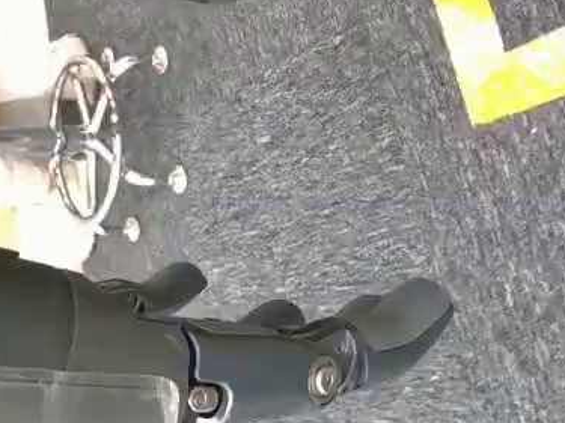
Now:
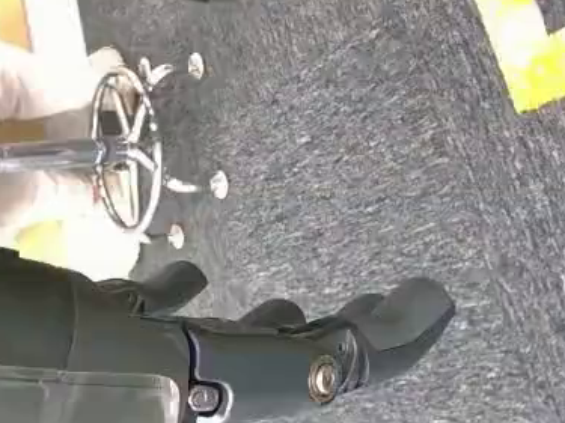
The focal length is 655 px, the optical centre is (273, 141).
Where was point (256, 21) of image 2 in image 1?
[223, 19]
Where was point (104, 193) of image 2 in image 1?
[61, 182]
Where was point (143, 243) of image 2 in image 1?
[98, 234]
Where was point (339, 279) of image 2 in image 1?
[292, 278]
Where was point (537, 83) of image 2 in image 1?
[492, 98]
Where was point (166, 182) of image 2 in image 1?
[124, 175]
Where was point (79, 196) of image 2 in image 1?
[34, 184]
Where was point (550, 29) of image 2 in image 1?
[507, 47]
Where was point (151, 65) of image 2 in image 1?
[115, 56]
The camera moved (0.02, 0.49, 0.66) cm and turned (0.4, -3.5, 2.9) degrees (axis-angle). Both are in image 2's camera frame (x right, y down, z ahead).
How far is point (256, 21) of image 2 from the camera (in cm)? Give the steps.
Match in image 1: (223, 19)
Lens distortion: small
With the camera's turn undone = (223, 19) rotated by (-0.4, 3.5, -2.9) degrees = (257, 26)
Shift in y = 26 − 21 = 5 px, too small to triangulate
Estimated depth ≈ 76.5 cm
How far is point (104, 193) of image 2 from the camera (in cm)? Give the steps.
Match in image 1: (61, 182)
Lens distortion: small
With the camera's turn undone = (61, 182) rotated by (-0.4, 3.5, -2.9) degrees = (107, 195)
Shift in x = 107 − 104 = 3 px, too small to triangulate
Estimated depth ≈ 95.5 cm
